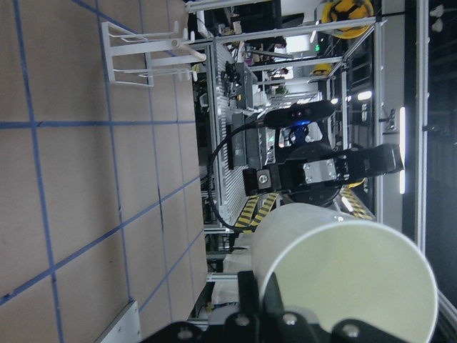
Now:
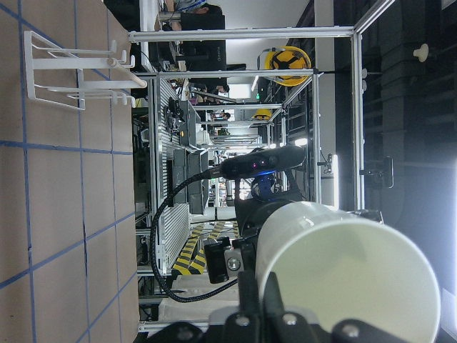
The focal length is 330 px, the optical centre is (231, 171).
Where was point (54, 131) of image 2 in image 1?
[131, 109]
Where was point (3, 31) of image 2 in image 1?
[86, 25]
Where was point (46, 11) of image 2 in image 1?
out of view
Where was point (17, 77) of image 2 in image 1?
[100, 64]
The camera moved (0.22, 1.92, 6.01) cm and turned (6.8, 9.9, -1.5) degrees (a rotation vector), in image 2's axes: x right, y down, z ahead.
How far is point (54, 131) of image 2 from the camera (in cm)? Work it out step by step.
Same point in image 1: (131, 109)
Lens distortion: small
With the camera's turn undone = (131, 109) rotated by (-6.8, -9.9, 1.5) degrees = (68, 143)
Shift in x = 68 - 54 = 14 px
Pixels from centre = 68 - 231 = -163 px
Depth = (focal length * move right - pixels from centre * move ahead) / shift = (330 * 0.22 - (-163) * 6.01) / 14 = (72.6 - (-979.63)) / 14 = 1052.23 / 14 = 75.2 cm
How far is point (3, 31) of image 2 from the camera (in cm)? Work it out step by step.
Same point in image 1: (86, 25)
Lens distortion: small
With the camera's turn undone = (86, 25) rotated by (-6.8, -9.9, 1.5) degrees = (24, 54)
Shift in y = 54 - 31 = 23 px
Pixels from centre = 54 - 171 = -117 px
Depth = (focal length * move down - pixels from centre * move ahead) / shift = (330 * 1.92 - (-117) * 6.01) / 23 = (633.6 - (-703.17)) / 23 = 1336.77 / 23 = 58.1 cm
